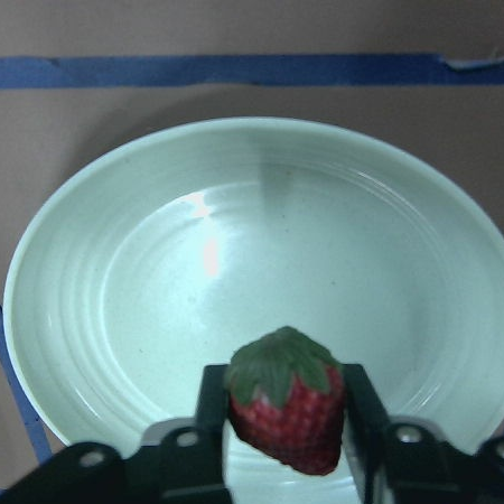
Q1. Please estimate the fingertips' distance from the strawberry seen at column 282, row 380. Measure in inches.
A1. 1.0 inches

